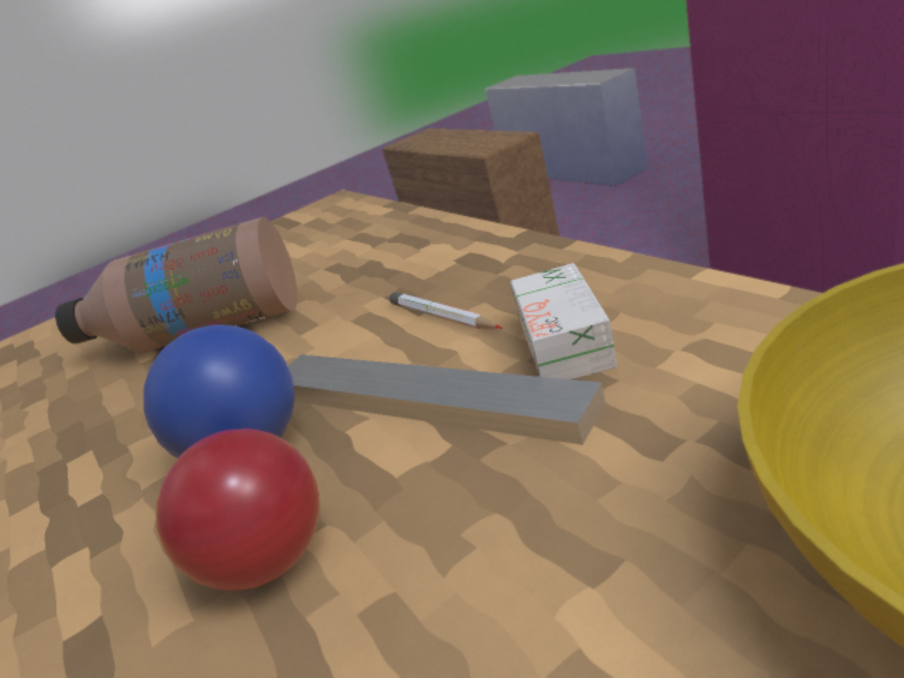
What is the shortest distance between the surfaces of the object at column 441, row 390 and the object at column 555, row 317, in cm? 0.6
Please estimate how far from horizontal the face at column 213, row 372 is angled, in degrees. 47
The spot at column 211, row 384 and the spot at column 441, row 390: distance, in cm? 10.0
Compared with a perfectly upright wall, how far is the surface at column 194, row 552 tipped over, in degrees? 14
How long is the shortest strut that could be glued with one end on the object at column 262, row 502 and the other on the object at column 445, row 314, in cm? 14.0
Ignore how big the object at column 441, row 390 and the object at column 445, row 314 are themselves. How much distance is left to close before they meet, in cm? 4.9
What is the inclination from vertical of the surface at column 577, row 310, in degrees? 90
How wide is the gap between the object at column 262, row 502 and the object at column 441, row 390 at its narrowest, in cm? 6.3
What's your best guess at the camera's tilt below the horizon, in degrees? 28
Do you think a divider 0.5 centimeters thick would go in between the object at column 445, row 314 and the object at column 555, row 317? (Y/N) Y
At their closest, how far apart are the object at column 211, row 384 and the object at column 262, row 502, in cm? 2.1
